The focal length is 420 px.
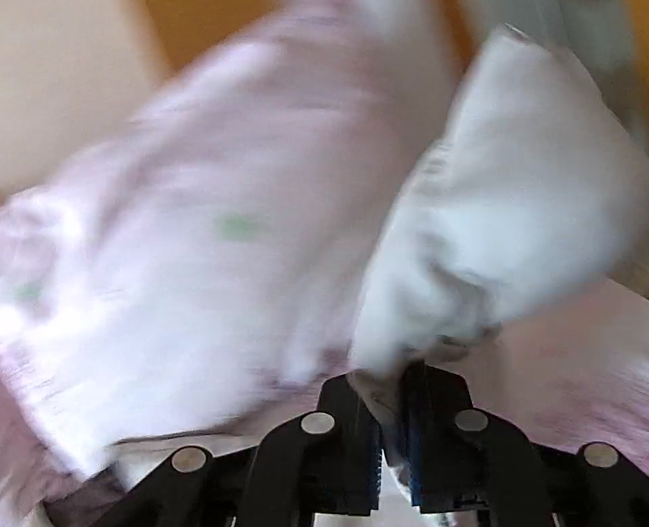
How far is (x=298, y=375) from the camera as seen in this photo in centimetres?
38.8

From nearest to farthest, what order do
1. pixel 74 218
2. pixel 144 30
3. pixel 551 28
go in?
pixel 74 218 < pixel 144 30 < pixel 551 28

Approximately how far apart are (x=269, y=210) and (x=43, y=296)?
0.235 meters

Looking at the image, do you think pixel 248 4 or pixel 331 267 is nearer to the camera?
pixel 331 267

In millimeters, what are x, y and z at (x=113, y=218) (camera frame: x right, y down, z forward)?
(-172, -33, 307)

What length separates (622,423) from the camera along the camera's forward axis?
0.769 feet

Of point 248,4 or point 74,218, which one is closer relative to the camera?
point 74,218

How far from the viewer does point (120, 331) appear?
1.104 feet

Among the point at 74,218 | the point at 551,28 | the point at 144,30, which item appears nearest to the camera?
the point at 74,218

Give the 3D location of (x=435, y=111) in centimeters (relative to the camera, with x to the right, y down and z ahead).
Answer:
(16.1, -22.7, 58.0)

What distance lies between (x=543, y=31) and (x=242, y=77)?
1.112m

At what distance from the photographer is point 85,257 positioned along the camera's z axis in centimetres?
31.7

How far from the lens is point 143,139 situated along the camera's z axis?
0.298 metres

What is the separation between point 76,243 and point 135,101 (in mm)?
292

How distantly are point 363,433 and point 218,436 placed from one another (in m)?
0.342

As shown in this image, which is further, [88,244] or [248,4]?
[248,4]

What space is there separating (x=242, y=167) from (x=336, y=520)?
29.0 cm

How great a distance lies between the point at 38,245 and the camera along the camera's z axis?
0.311 metres

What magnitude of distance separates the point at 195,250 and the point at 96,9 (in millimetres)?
456

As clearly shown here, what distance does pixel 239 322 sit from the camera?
34.5 cm

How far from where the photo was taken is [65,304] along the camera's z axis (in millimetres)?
334

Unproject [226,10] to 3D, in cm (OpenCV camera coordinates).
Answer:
(-15.4, -35.1, 50.7)

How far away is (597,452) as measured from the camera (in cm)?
6.0
